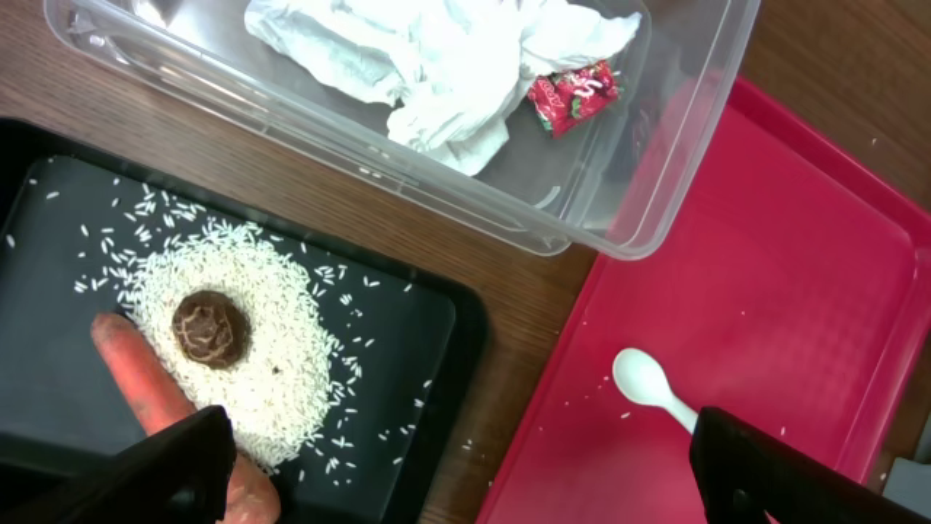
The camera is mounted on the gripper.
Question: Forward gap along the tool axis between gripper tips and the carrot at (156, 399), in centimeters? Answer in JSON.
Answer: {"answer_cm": 12.0}

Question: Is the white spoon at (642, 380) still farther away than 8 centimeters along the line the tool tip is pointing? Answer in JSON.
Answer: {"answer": true}

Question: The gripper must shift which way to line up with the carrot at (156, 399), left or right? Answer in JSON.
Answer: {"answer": "left"}

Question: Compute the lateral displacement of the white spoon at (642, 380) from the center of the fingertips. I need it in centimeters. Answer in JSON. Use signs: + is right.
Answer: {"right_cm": 12.6}

